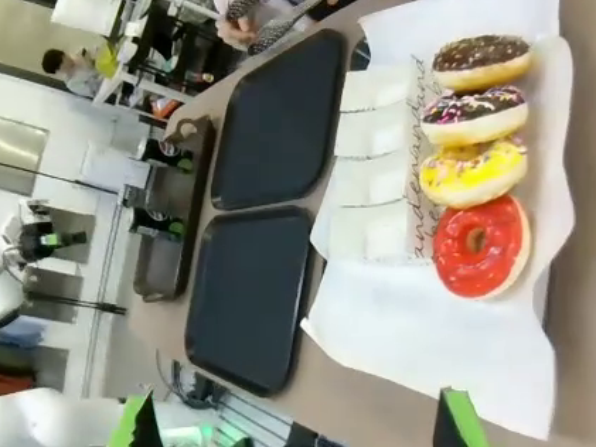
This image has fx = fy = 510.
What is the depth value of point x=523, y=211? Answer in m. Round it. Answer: Approx. 0.40 meters
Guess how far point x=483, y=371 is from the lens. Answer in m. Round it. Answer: Approx. 0.38 meters
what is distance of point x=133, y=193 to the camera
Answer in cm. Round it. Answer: Approx. 108 centimeters
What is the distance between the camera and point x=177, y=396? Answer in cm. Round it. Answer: Approx. 116 centimeters
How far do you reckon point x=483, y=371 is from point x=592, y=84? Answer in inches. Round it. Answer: Approx. 10 inches
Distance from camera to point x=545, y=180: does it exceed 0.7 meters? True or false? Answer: False
